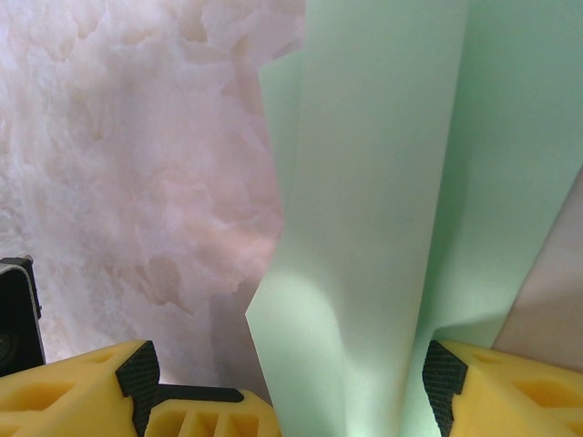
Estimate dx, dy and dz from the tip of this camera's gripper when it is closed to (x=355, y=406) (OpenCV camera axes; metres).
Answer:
(0.018, 0.019, 0.012)

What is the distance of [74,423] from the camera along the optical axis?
6.2 cm

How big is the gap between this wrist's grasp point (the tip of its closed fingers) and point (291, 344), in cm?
3.2

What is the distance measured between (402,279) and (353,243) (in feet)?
0.051

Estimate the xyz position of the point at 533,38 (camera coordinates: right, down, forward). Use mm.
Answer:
(44, -34, 65)

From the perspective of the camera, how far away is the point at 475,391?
73mm

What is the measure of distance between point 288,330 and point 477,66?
9.4cm

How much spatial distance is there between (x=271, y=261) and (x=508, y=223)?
71 mm

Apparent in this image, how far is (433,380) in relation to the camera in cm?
9.3

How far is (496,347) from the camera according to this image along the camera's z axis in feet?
0.271

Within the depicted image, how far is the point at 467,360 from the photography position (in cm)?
7.7

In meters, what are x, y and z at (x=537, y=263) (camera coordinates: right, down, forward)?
(0.051, 0.009, 0.073)

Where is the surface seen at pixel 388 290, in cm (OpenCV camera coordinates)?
(2.5, 1.8, 9.2)

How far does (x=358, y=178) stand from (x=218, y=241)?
6.5 cm

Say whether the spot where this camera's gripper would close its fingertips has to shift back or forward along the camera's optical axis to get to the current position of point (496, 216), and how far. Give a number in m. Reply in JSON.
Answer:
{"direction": "back", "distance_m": 0.017}

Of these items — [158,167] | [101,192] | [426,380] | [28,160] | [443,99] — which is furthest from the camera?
[28,160]

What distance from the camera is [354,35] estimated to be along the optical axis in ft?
0.277

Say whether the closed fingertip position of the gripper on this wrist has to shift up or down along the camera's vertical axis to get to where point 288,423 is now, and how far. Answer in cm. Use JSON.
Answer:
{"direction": "down", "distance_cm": 3.3}

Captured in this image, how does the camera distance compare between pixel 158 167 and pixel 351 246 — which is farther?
pixel 158 167

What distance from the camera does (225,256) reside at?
0.135 metres

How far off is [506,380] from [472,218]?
0.108 feet

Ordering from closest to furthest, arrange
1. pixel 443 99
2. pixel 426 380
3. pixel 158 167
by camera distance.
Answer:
pixel 443 99 < pixel 426 380 < pixel 158 167

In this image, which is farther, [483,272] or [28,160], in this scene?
[28,160]

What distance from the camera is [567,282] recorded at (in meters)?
0.071

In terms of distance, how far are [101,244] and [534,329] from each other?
0.202 meters

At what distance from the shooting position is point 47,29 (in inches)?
6.98

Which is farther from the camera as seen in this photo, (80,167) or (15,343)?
(80,167)
